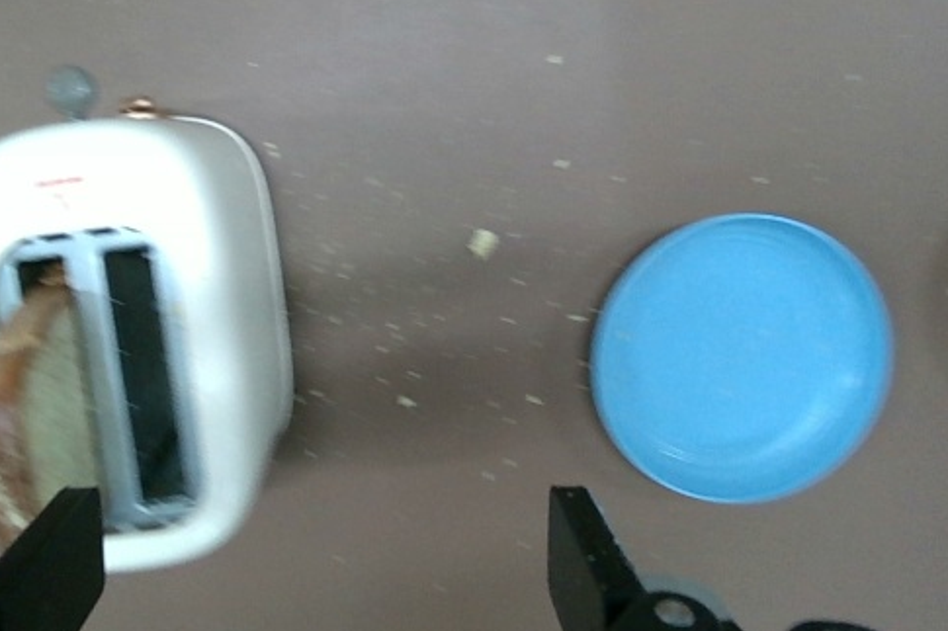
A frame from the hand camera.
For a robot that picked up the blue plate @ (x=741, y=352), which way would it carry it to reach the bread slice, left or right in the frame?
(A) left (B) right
A

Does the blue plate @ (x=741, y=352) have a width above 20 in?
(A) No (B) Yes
A

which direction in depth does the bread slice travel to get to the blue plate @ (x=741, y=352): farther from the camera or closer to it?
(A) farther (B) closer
A

